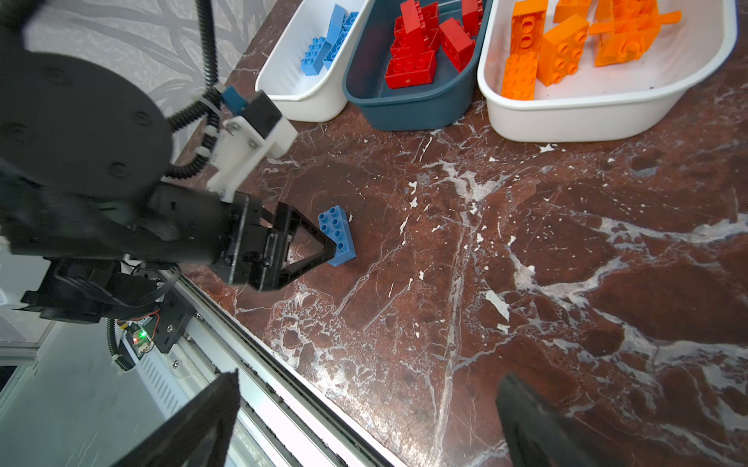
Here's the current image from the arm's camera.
Aiming the tool tip at the red lego at 458,46 without moving forward requires 120 mm right and 136 mm up.
The lateral move that lines the hand up with the blue brick at 333,219 is 34 mm left.
The red lego at 458,46 lies ahead of the gripper tips, along the gripper axis, by 322 mm.
Along where the gripper points, the separation between its tips and the blue brick at 333,219 is 234 mm.
